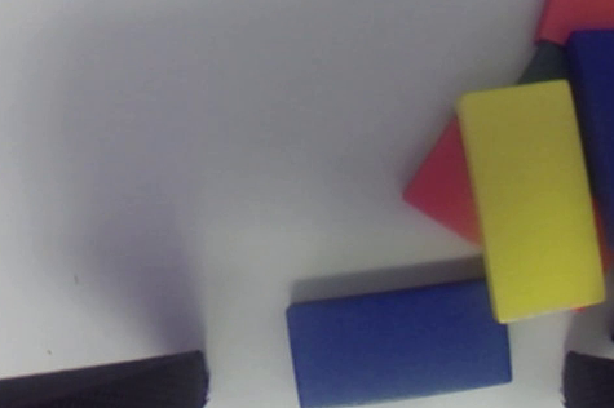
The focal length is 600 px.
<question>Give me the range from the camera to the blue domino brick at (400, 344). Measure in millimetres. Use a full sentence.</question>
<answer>The camera is separated from the blue domino brick at (400, 344) by 111 mm.</answer>
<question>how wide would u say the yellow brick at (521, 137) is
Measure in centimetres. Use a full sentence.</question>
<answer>The yellow brick at (521, 137) is roughly 2.1 cm across.</answer>
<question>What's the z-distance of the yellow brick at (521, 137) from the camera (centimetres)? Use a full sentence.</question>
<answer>Along the camera's viewing axis, the yellow brick at (521, 137) is 10.4 cm out.</answer>
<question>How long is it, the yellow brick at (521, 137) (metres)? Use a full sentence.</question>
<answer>The true length of the yellow brick at (521, 137), not its pixel size, is 0.042 m.</answer>
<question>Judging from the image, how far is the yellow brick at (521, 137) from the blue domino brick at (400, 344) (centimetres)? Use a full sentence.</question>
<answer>As the crow flies, the yellow brick at (521, 137) to the blue domino brick at (400, 344) is 4.5 cm.</answer>
